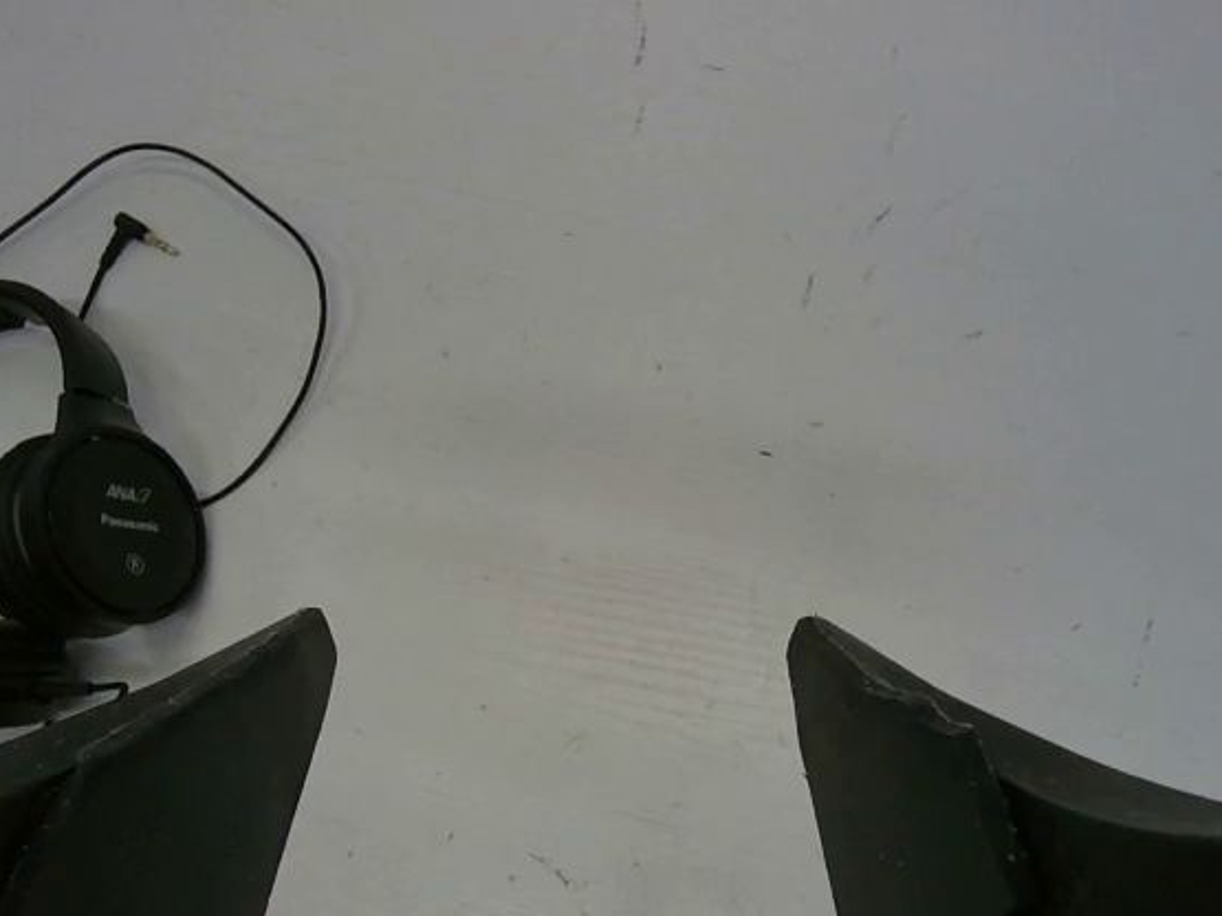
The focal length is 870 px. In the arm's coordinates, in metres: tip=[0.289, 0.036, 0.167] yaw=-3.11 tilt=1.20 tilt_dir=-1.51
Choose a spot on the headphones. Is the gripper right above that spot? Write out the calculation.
Headphones: at (89, 538)
Going straight down, the gripper lands at: (605, 726)
Gap right in the image ≈ -0.158 m
Gap up in the image ≈ 0.051 m
Image right, in the arm's axes = (cos(yaw), sin(yaw)) = (cos(-3.11), sin(-3.11)) = (-1.000, -0.032)
Image up, in the arm's axes = (-sin(yaw), cos(yaw)) = (0.032, -1.000)
Move = gap right × image right + gap up × image up = -0.158 × (-1.000, -0.032) + 0.051 × (0.032, -1.000) = (0.160, -0.046) m
New position = tip + move = (0.289, 0.036) + (0.160, -0.046) = (0.449, -0.010) m
Distance to move = √(0.160² + (-0.046)²) = 0.166 m
Lined up (within 0.02 m)? 0.166 ≥ 0.02, so no
